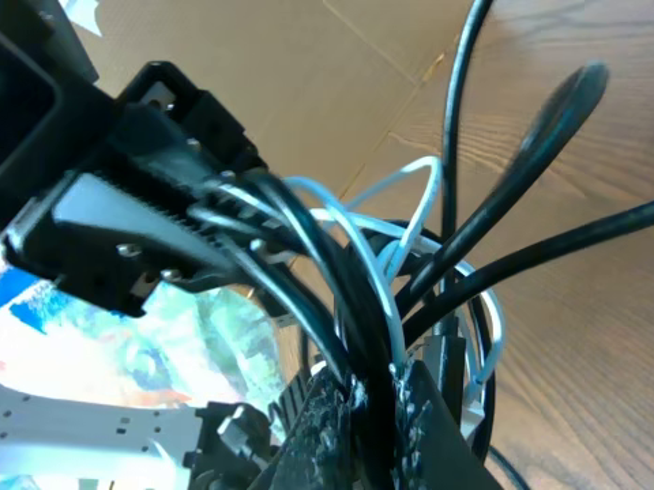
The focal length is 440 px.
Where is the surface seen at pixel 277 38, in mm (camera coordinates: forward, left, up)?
(859, 94, 399)

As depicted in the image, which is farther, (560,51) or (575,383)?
(560,51)

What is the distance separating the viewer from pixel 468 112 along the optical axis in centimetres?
70.2

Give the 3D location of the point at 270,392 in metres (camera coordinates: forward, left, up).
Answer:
(1.130, 0.140, -0.373)

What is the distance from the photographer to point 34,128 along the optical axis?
0.16 m

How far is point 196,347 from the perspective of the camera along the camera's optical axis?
105.3 centimetres

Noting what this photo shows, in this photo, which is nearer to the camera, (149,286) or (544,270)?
(149,286)

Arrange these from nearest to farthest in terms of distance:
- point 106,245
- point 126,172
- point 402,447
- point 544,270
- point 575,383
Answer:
point 402,447 → point 126,172 → point 106,245 → point 575,383 → point 544,270

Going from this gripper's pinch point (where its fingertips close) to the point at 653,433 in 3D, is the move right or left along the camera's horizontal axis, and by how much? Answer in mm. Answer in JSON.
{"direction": "right", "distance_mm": 201}

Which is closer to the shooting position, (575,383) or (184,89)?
(184,89)

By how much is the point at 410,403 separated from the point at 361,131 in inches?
36.11

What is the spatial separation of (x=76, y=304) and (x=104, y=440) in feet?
2.14

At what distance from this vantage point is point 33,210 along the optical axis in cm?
17.1

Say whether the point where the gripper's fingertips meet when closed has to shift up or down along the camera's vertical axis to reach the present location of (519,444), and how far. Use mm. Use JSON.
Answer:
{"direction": "down", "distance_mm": 124}

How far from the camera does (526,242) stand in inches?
17.46

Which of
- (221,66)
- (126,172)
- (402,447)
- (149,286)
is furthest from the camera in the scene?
(221,66)

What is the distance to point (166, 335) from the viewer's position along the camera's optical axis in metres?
1.03

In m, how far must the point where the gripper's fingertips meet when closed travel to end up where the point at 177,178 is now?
0.10

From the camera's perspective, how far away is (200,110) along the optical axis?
198 mm

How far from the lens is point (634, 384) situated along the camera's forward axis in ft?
0.94

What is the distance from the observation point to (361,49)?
0.90 metres

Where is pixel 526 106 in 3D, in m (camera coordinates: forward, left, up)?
(0.570, -0.268, 0.185)

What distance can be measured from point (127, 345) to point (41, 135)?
951mm

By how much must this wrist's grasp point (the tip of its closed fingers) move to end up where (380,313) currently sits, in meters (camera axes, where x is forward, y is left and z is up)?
(0.001, -0.004, 0.019)

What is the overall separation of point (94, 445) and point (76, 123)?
0.33 metres

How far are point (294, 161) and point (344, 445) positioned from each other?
2.956 feet

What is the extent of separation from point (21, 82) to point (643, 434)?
37.1 centimetres
